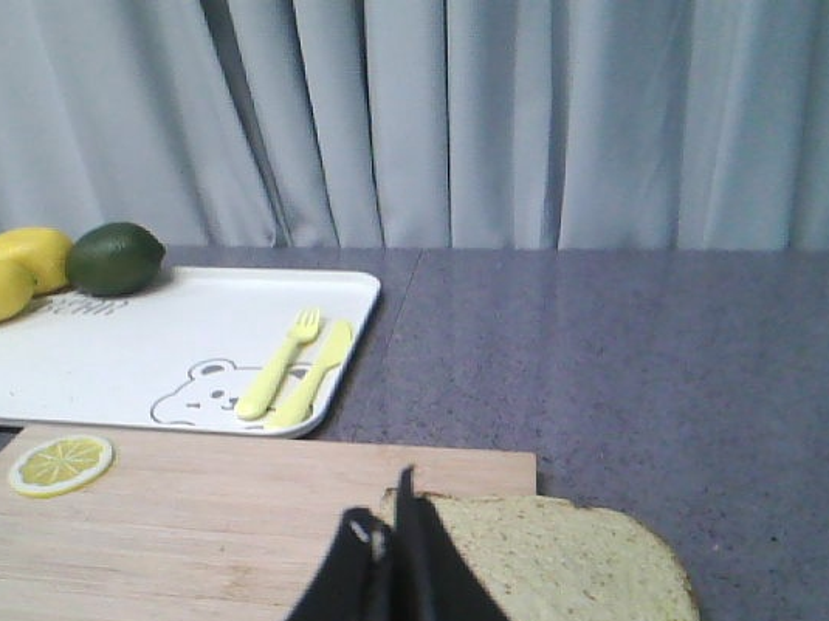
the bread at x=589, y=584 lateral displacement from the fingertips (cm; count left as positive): -9
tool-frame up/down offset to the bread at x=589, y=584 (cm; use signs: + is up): -14
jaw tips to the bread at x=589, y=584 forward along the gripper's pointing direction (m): 0.18
